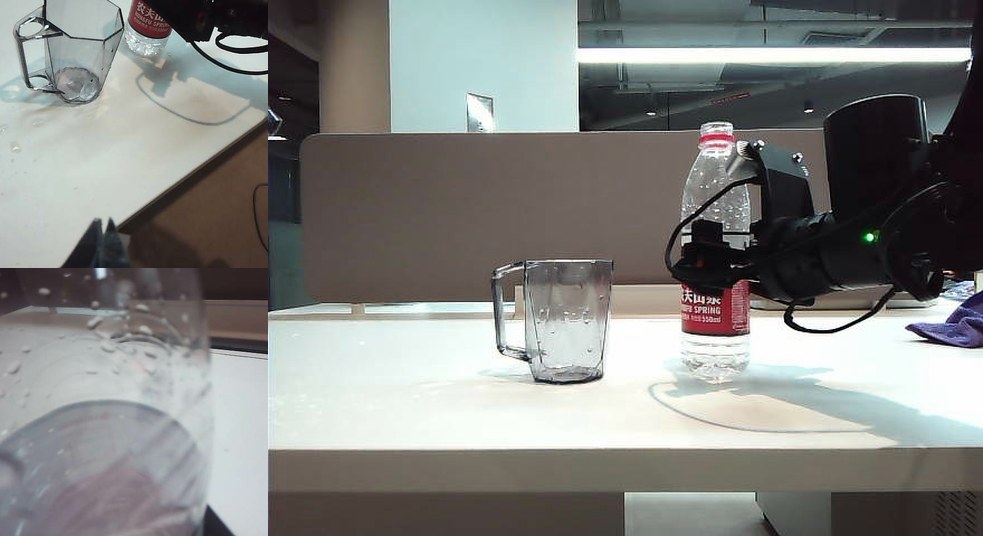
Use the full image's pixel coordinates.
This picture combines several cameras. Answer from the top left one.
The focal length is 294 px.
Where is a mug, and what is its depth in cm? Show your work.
Pixel: (78, 40)
Endpoints: (16, 23), (113, 59)
Size in pixels = √((113 - 16)² + (59 - 23)²) = 103 px
Physical size ≈ 10.1 cm
Depth = focal length × physical size / size in pixels = 294 × 10.1 / 103 = 28.8 cm
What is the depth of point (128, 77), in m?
0.40
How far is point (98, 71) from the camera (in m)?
0.33
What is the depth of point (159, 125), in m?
0.36
